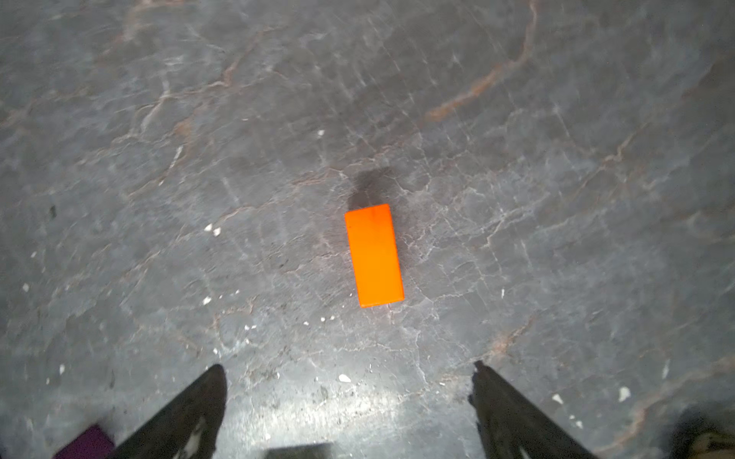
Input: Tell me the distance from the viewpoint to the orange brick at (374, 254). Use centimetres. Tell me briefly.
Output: I'd say 16.4 cm.
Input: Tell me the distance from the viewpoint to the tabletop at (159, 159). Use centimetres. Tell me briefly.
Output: I'd say 19.9 cm.
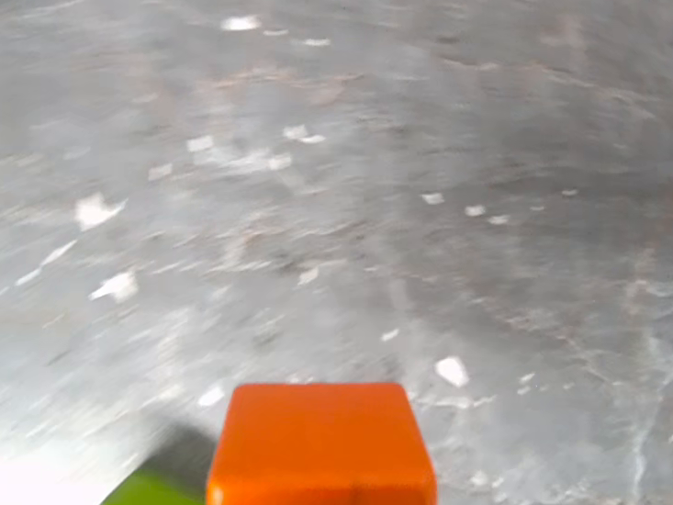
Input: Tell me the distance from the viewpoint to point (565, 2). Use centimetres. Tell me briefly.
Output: I'd say 18.6 cm.
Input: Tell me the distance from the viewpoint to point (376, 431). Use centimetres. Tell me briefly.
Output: I'd say 9.0 cm.
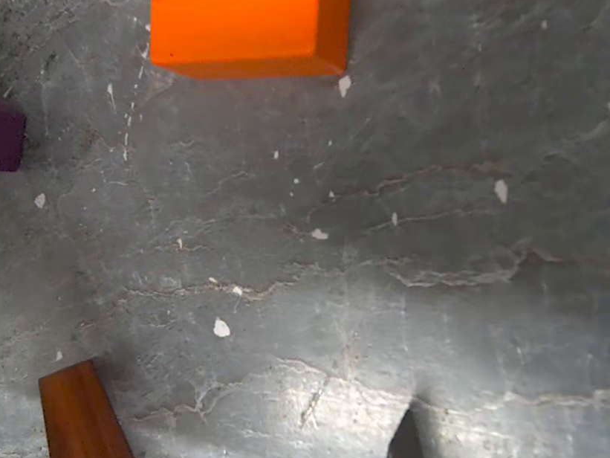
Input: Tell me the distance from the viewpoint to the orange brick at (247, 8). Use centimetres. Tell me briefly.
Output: I'd say 15.2 cm.
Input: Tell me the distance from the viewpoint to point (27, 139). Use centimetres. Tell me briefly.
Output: I'd say 23.4 cm.
